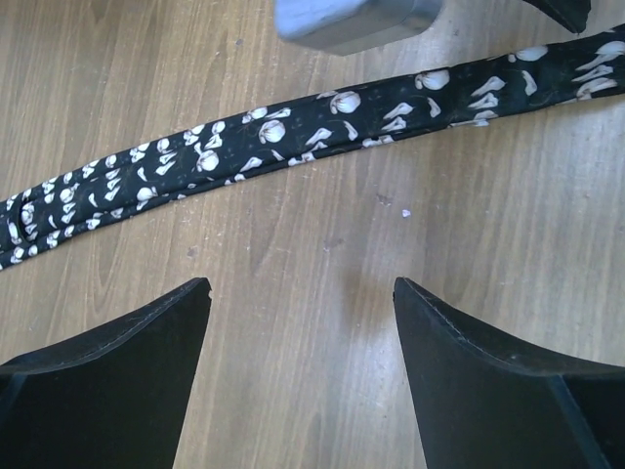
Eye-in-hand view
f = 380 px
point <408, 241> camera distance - 9 inches
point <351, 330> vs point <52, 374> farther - point <351, 330>
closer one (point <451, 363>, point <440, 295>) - point <451, 363>
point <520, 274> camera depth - 9 inches
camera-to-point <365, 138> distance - 10 inches
